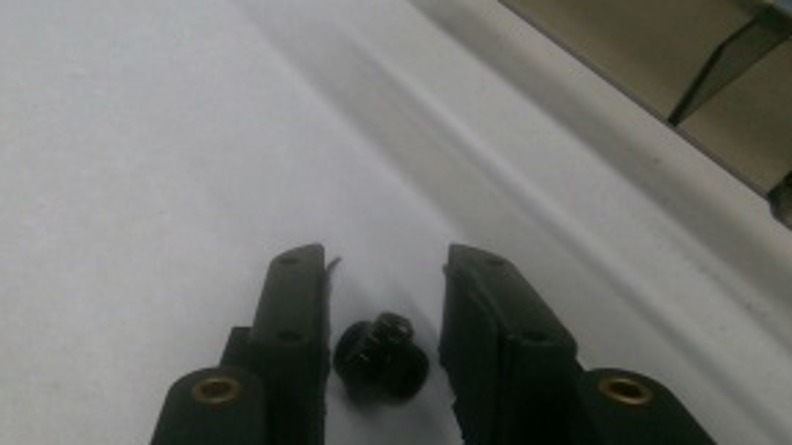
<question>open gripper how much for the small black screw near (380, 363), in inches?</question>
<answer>It measures about 0.5 inches.</answer>
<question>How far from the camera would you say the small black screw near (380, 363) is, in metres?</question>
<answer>Depth: 0.105 metres.</answer>
